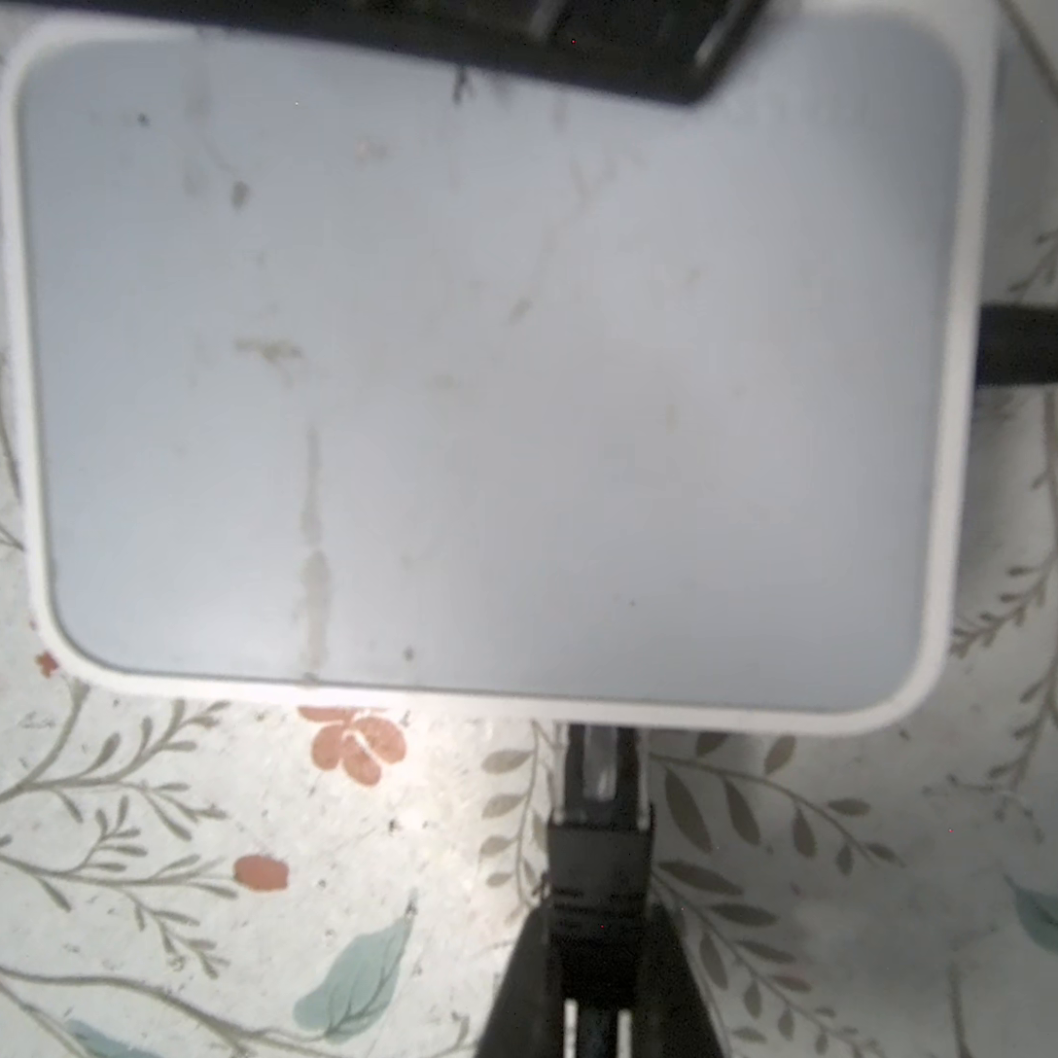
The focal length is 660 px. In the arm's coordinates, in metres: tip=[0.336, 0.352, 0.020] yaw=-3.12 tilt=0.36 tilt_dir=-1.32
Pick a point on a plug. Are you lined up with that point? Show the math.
Plug: pixel (596, 820)
Going straight down, the gripper lands at: (598, 904)
Offset right in the picture ≈ 0.001 m
Offset up in the picture ≈ 0.023 m
Picture right, in the arm's axes = (cos(yaw), sin(yaw)) = (cos(-3.12), sin(-3.12)) = (-1.000, -0.022)
Picture up, in the arm's axes = (-sin(yaw), cos(yaw)) = (0.022, -1.000)
Move = offset right * picture right + offset up * picture up = 0.001 * (-1.000, -0.022) + 0.023 * (0.022, -1.000) = (0.000, -0.023) m
Goal = tip + move = (0.336, 0.352) + (0.000, -0.023) = (0.336, 0.329) m
Length of the move = sqrt(0.000^2 + (-0.023)^2) = 0.023 m
Lined up (within 0.02 m)? 0.023 >= 0.02, so no
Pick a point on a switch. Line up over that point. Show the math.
Switch: pixel (489, 383)
Going straight down, the gripper lands at: (598, 904)
Offset right in the picture ≈ -0.009 m
Offset up in the picture ≈ 0.072 m
Picture right, in the arm's axes = (cos(yaw), sin(yaw)) = (cos(-3.12), sin(-3.12)) = (-1.000, -0.022)
Picture up, in the arm's axes = (-sin(yaw), cos(yaw)) = (0.022, -1.000)
Move = offset right * picture right + offset up * picture up = -0.009 * (-1.000, -0.022) + 0.072 * (0.022, -1.000) = (0.011, -0.072) m
Goal = tip + move = (0.336, 0.352) + (0.011, -0.072) = (0.347, 0.280) m
Length of the move = sqrt(0.011^2 + (-0.072)^2) = 0.073 m
Lined up already (within 0.02 m)? 0.073 >= 0.02, so no
